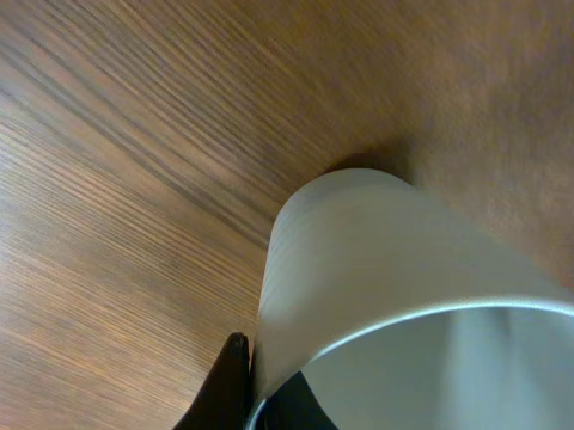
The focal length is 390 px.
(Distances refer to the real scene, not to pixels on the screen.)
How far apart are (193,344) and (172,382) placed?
2.9 cm

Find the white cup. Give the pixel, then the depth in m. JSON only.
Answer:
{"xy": [402, 287], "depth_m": 0.067}

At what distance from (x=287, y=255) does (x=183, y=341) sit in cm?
9.9

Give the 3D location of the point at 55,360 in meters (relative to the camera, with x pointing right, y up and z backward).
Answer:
(-0.113, -0.071, -0.180)

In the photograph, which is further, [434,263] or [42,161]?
[42,161]

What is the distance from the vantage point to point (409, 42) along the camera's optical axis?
4.89 inches

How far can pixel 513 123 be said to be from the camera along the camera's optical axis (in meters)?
0.138

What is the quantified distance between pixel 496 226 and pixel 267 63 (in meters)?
0.107

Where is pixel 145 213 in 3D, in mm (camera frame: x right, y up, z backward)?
(-55, 1, -146)

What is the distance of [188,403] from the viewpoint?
0.646 ft

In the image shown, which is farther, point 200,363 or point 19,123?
point 200,363

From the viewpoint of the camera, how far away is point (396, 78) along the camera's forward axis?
0.129m

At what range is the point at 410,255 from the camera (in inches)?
2.99

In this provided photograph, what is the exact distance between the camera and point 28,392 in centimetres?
19.0

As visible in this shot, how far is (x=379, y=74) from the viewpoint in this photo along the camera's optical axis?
12.8cm

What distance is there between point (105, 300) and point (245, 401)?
0.121m

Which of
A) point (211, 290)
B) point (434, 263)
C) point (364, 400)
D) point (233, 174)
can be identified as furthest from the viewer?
point (211, 290)

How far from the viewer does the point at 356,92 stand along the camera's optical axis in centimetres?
13.0
